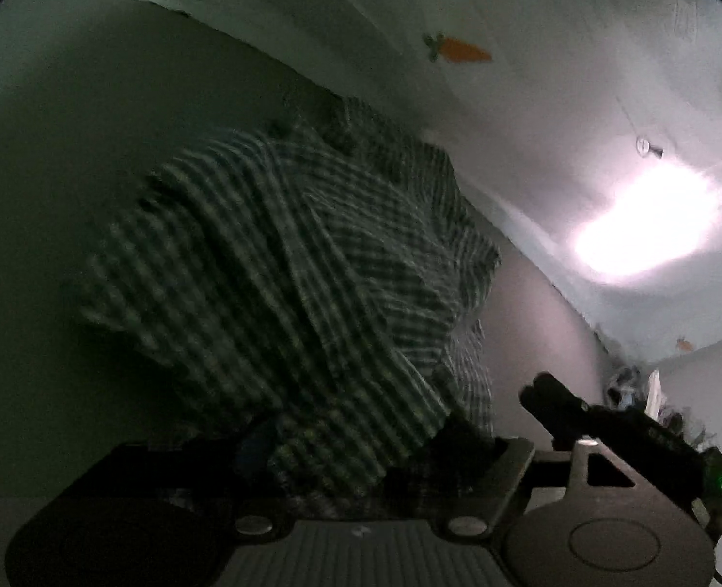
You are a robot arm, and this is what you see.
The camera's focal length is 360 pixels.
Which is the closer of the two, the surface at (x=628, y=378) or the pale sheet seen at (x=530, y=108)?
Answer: The pale sheet seen at (x=530, y=108).
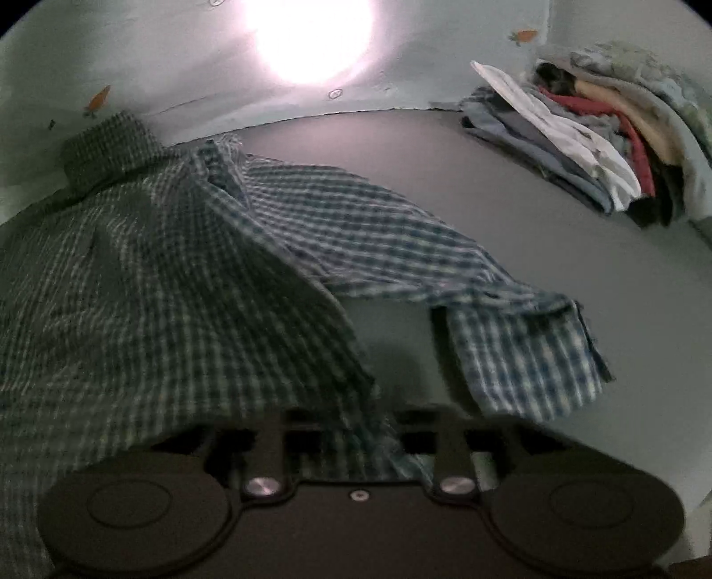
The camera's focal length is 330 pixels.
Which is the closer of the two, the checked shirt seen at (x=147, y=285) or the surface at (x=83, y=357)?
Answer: The surface at (x=83, y=357).
